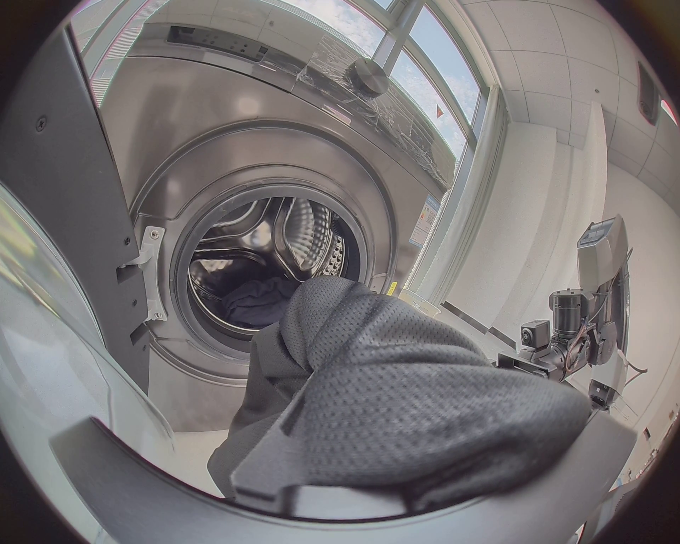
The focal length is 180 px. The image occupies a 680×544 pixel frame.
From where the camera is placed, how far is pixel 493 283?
177.2cm

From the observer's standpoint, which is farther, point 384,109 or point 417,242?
point 417,242

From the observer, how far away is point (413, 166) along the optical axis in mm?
282

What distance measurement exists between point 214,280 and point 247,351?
295 mm

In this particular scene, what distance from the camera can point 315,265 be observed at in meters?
0.65

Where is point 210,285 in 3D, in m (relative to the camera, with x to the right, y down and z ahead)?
(-0.387, 0.043, 0.478)

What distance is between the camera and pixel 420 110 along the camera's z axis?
0.24 metres

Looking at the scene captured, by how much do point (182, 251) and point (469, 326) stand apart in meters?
2.54

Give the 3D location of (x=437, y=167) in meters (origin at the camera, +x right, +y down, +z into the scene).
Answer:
(0.192, -0.204, 0.305)

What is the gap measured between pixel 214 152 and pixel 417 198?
33.4 cm

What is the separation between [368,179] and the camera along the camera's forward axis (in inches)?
10.28

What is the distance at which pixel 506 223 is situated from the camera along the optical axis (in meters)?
1.66

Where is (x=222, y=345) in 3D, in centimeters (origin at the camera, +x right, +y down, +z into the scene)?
(-19.3, 12.2, 25.8)

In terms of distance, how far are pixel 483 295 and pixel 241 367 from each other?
96.92 inches

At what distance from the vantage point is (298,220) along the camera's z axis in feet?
1.77

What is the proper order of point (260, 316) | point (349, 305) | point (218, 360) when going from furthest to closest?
point (260, 316), point (218, 360), point (349, 305)

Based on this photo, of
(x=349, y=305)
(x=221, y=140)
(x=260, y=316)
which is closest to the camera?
(x=349, y=305)

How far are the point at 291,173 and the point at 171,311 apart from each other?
0.798 ft

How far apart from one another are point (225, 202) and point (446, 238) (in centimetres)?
197.4

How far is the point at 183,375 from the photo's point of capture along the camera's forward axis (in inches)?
8.89

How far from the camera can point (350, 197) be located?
0.27 metres

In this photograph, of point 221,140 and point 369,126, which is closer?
point 221,140
